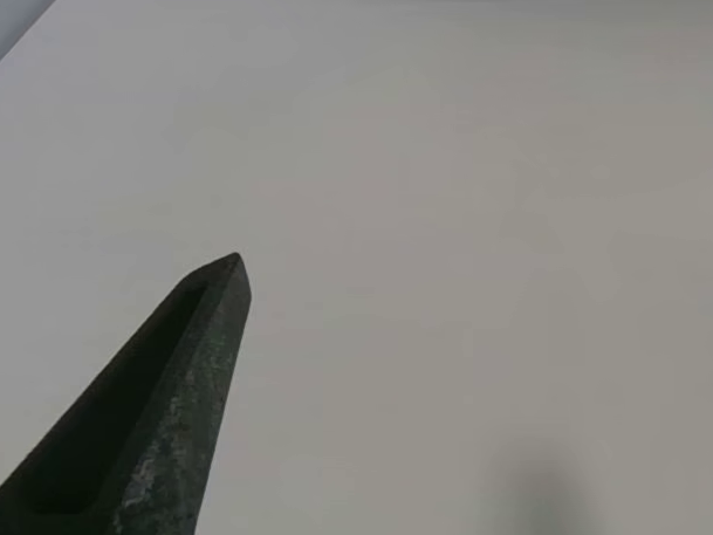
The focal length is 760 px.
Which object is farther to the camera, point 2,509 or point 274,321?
point 274,321

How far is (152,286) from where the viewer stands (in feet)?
0.893

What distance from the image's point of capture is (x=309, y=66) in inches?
14.57

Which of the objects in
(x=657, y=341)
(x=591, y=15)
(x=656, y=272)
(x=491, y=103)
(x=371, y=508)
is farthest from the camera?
(x=591, y=15)

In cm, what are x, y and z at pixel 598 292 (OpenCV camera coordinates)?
(7.9, 0.8, 23.7)

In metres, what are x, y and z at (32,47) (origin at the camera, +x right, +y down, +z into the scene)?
(-0.165, -0.113, 0.421)

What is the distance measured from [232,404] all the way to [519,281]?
98 millimetres

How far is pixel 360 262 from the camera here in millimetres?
264

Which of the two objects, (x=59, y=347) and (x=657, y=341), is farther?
(x=59, y=347)

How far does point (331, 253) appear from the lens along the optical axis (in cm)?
27.0

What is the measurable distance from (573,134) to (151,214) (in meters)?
0.169

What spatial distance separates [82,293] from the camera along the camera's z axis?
0.275m

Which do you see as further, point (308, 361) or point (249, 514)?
point (308, 361)

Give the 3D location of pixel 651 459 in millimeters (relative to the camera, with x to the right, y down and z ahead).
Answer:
(79, 51, 191)

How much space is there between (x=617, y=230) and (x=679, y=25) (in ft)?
0.527

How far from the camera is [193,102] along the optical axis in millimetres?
360

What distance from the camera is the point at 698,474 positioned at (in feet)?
0.608

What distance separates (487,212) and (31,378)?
0.160 meters

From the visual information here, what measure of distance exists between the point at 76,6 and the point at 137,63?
0.092 m

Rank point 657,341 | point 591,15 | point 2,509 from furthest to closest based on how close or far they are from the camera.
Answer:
point 591,15, point 657,341, point 2,509

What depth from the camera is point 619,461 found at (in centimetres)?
19.2

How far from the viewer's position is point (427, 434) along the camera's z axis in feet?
0.685

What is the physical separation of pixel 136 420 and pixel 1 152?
297mm
